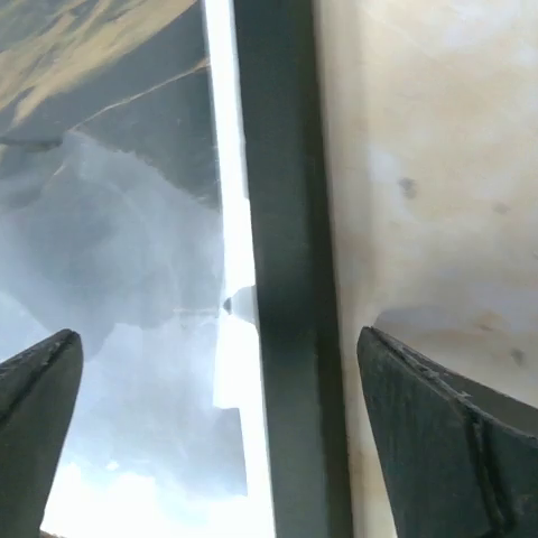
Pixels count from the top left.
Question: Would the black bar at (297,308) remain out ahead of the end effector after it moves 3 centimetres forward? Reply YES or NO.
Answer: NO

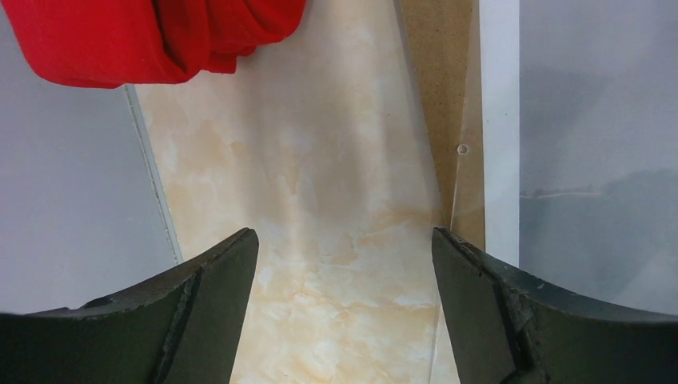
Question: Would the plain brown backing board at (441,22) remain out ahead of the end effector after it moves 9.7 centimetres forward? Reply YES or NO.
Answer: NO

